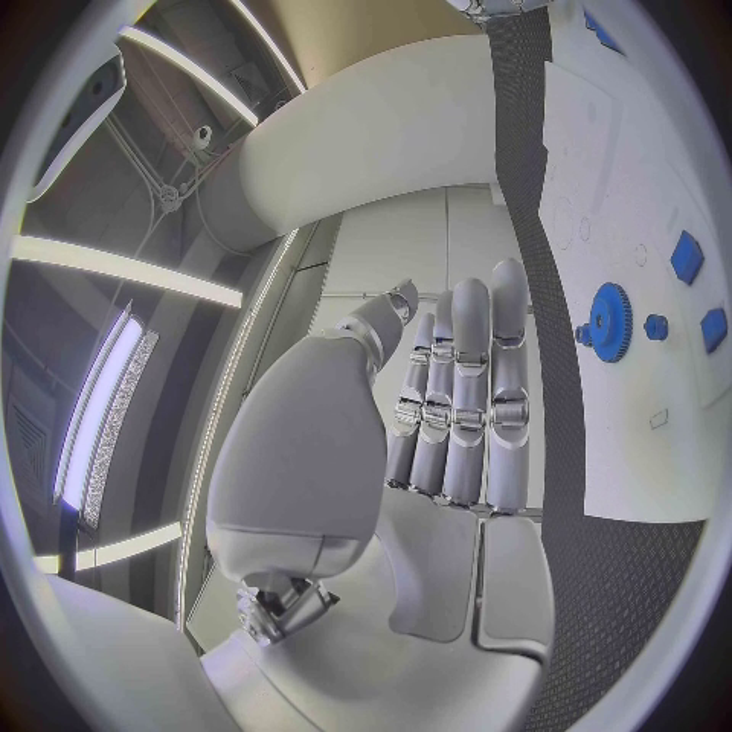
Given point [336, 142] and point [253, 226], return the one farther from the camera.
Point [253, 226].
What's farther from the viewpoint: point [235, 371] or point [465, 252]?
Point [235, 371].
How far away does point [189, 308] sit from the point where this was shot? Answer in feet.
4.2 feet.
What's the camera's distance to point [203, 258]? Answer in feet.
4.5 feet.
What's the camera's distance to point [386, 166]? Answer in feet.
3.8 feet.
